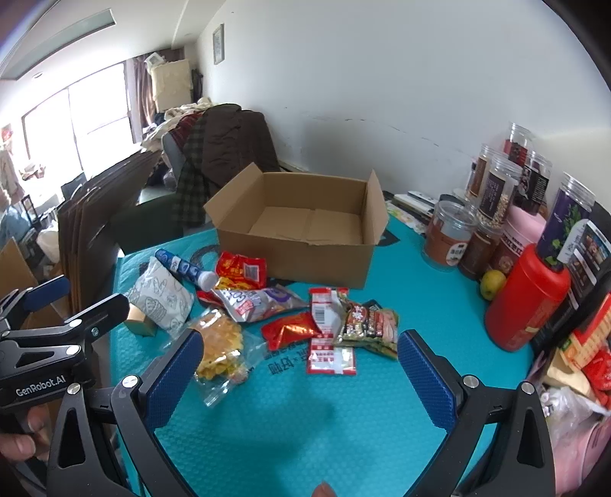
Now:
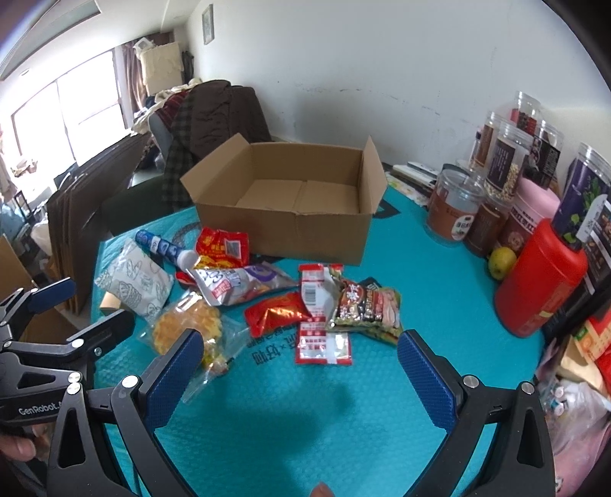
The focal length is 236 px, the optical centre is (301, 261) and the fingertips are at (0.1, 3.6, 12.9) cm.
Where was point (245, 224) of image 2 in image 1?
[262, 251]
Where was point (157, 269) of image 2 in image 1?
[180, 287]
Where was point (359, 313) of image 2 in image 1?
[363, 330]
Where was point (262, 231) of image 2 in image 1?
[277, 257]
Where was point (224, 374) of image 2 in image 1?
[243, 382]
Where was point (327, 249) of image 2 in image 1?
[334, 274]
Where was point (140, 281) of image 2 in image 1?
[165, 298]
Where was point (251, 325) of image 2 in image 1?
[268, 339]
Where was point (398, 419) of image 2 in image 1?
[398, 420]
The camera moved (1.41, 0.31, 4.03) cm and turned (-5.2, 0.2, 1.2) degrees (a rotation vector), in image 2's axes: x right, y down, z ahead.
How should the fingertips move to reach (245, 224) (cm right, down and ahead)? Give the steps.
In image 1: (262, 251)
Lens distortion: too large to triangulate
Depth ≈ 29.8 cm
Right of the camera ≈ -7.3 cm
Down from the camera ≈ -4.7 cm
Offset = (right, down, depth) − fingertips = (-7.3, -4.7, 29.8) − (0.1, 3.6, 12.9) = (-7.4, -8.3, 16.9) cm
Would the fingertips close on that exact spot? no
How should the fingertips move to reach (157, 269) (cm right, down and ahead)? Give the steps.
In image 1: (180, 287)
Lens distortion: too large to triangulate
Depth ≈ 26.5 cm
Right of the camera ≈ -18.6 cm
Down from the camera ≈ 1.1 cm
Offset = (right, down, depth) − fingertips = (-18.6, 1.1, 26.5) − (0.1, 3.6, 12.9) = (-18.7, -2.5, 13.6) cm
Would the fingertips close on that exact spot? no
